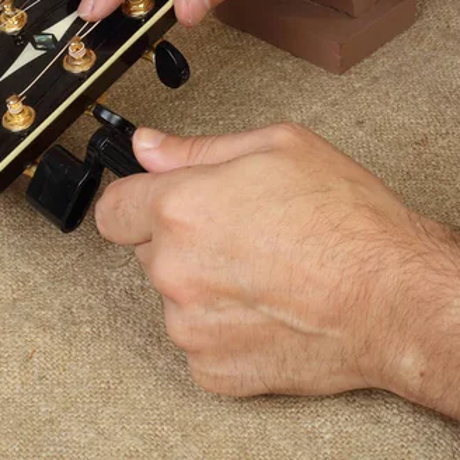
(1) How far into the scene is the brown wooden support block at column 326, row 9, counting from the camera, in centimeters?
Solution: Approx. 91.9 cm
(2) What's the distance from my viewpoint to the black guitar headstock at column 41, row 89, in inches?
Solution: Approx. 32.8 in
